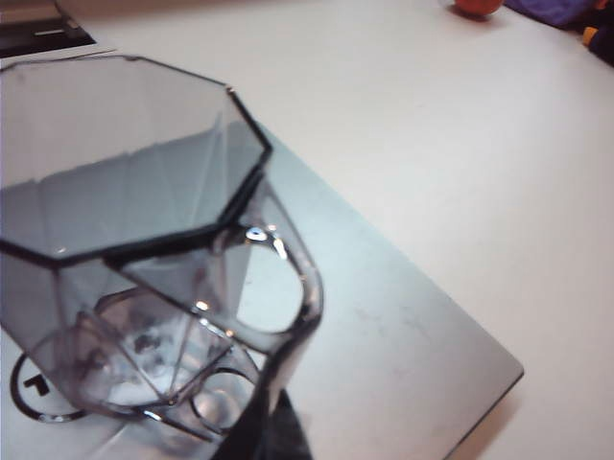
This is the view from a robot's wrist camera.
**Depth to pixel x=135, y=41, please.**
38.7 cm

**Could you estimate how far the laptop lid @ x=404, y=355 is from the camera?**
19.9 cm

**Report the depth value at pixel x=464, y=298.**
25.5 cm

**What distance is pixel x=256, y=438 from the camera at?**
8.2 cm

